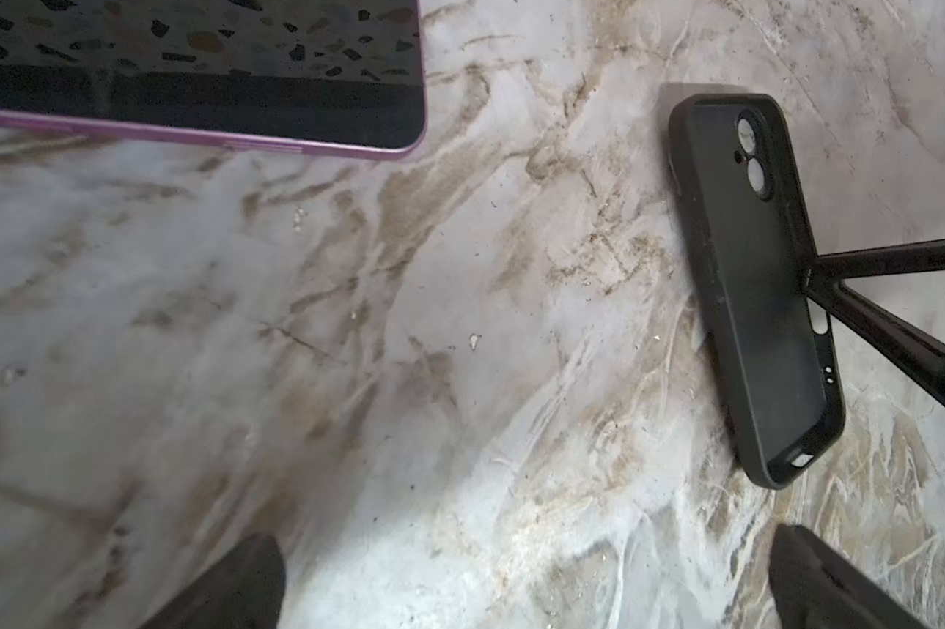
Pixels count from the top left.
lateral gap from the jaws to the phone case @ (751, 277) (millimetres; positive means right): +99
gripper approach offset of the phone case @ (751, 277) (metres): 0.129
